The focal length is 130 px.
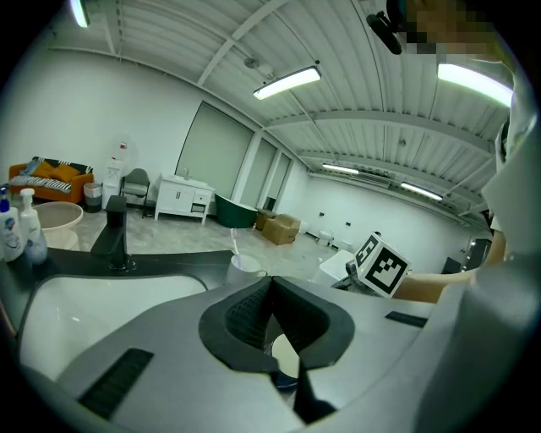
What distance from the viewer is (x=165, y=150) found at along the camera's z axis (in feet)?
6.56

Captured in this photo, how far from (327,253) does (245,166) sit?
12.080 feet

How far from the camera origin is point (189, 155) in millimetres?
2467

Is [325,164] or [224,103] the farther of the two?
[325,164]

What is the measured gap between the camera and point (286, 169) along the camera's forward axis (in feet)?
15.83

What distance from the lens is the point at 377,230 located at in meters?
3.90

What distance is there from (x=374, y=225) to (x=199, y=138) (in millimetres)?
6110

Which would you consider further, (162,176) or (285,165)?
(285,165)

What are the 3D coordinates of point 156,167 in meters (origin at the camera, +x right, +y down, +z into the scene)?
(-2.294, -0.964, 1.997)

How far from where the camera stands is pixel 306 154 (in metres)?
4.37

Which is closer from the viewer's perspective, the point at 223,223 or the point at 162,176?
the point at 162,176

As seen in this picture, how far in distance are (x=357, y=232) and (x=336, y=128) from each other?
3.79m

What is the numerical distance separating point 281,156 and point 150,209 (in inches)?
167.18

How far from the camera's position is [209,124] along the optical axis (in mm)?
2479

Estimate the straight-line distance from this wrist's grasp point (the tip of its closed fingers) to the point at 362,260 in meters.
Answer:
0.16

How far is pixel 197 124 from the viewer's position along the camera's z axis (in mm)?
2303

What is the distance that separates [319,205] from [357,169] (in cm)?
218.0

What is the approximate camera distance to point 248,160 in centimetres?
347.7

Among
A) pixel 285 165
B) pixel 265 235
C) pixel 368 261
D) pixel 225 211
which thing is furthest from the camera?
pixel 285 165

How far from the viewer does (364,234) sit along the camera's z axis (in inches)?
164.27

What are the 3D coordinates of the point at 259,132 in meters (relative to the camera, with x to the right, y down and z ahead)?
(-0.326, -2.446, 3.367)

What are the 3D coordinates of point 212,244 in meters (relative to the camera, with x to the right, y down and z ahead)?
(-0.970, 0.497, 2.020)

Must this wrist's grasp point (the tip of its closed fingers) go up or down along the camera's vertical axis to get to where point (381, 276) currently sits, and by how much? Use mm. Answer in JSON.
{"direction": "down", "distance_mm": 35}

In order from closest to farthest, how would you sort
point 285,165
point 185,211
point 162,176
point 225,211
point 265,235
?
1. point 162,176
2. point 185,211
3. point 225,211
4. point 265,235
5. point 285,165

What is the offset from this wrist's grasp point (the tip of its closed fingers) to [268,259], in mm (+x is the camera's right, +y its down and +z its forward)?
(-41, 745, 2145)

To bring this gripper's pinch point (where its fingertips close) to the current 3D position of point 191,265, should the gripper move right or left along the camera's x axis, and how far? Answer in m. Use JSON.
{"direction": "left", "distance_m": 0.262}

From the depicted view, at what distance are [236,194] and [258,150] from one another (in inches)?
61.34
